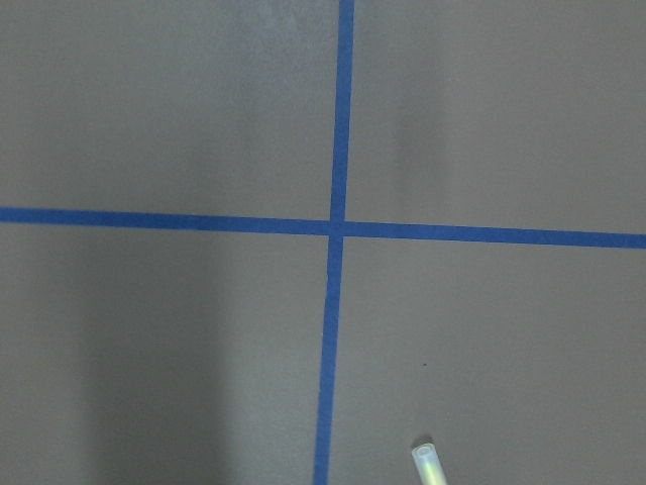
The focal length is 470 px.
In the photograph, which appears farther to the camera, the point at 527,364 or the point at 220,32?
the point at 527,364

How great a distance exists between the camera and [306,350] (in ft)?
1.027

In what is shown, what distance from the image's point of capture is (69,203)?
298mm

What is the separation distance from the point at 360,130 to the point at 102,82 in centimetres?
16.9

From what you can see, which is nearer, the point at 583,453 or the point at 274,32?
the point at 274,32

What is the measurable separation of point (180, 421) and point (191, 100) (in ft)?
0.693

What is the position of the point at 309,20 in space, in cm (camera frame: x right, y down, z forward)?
(-0.9, -14.5, 30.6)

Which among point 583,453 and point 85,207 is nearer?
point 85,207

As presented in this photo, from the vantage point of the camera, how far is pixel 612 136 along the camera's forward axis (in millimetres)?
324

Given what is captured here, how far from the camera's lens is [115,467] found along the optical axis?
30.6cm

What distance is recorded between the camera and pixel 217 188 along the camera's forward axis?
30.5 cm

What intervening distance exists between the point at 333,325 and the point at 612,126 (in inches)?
9.38

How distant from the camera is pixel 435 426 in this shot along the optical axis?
0.322 m

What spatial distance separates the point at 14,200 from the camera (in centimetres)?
29.6

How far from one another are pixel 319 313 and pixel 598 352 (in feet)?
0.656

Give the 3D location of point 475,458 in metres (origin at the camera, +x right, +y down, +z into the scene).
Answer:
(0.107, 0.152, 0.324)

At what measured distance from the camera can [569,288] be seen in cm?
32.6

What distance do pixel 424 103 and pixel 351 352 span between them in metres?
0.175

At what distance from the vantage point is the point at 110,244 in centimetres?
30.1

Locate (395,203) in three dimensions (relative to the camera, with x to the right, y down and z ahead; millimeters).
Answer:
(49, -25, 314)

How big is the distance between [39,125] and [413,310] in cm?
27.1
